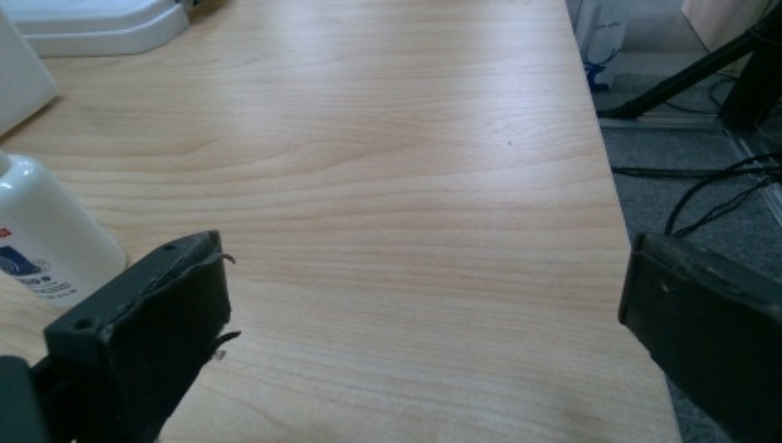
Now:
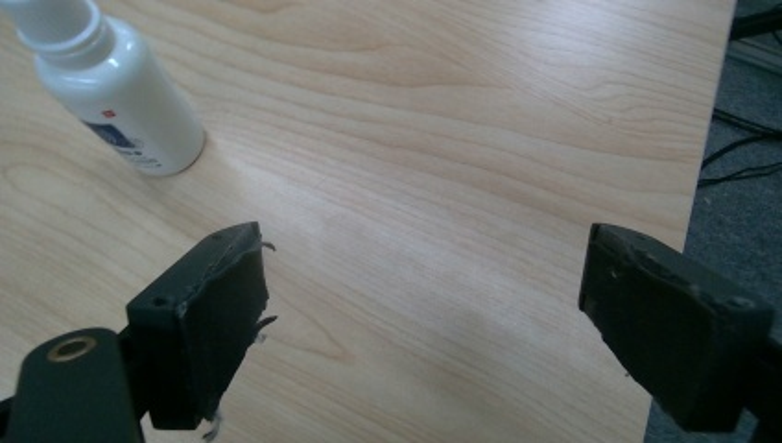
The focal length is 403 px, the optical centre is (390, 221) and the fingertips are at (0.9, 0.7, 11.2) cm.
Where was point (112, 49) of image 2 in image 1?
[4, 174]
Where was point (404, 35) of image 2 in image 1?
[310, 136]
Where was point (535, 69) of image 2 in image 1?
[431, 126]
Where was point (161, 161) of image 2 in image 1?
[75, 285]
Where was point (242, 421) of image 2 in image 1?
out of view
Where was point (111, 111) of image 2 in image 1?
[5, 229]
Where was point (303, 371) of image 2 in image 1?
out of view
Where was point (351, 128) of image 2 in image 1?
[271, 214]
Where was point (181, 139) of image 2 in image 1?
[94, 257]
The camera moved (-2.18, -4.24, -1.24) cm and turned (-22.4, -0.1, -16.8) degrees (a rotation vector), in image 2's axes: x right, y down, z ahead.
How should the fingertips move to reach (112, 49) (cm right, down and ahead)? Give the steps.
Match in image 1: (4, 174)
Lens distortion: small
Corrected for the turn = (4, 174) rotated by (22.4, 0.1, 16.8) degrees = (-12, -143)
Parallax in y = -143 − 49 = -192 px
Pixels from centre = -143 − 221 = -364 px
Depth = (focal length × move down − pixels from centre × move ahead) / parallax = (403 × (-4.24) − (-364) × (-1.24)) / (-192) = (-1708.72 − 451.36) / (-192) = -2160.08 / (-192) = 11.3 cm
Right of the camera = (x − centre x) × depth / focal length = (112 − 390) × 11.3 / 403 = -7.8 cm
Down from the camera = (y − centre y) × depth / focal length = (49 − 221) × 11.3 / 403 = -4.8 cm
From the fingertips = (right, down, depth) − fingertips = (-7.8, -4.8, 11.3) − (0.9, 0.7, 11.2) = (-8.7, -5.5, 0.1) cm
Between the fingers? no
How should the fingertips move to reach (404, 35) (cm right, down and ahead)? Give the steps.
Match in image 1: (310, 136)
Lens distortion: small
Corrected for the turn = (310, 136) rotated by (22.4, 0.1, 16.8) degrees = (355, -77)
Parallax in y = -77 − 35 = -112 px
Pixels from centre = -77 − 221 = -298 px
Depth = (focal length × move down − pixels from centre × move ahead) / parallax = (403 × (-4.24) − (-298) × (-1.24)) / (-112) = (-1708.72 − 369.52) / (-112) = -2078.24 / (-112) = 18.6 cm
Right of the camera = (x − centre x) × depth / focal length = (404 − 390) × 18.6 / 403 = 0.6 cm
Down from the camera = (y − centre y) × depth / focal length = (35 − 221) × 18.6 / 403 = -8.6 cm
From the fingertips = (right, down, depth) − fingertips = (0.6, -8.6, 18.6) − (0.9, 0.7, 11.2) = (-0.3, -9.3, 7.4) cm
Between the fingers? no
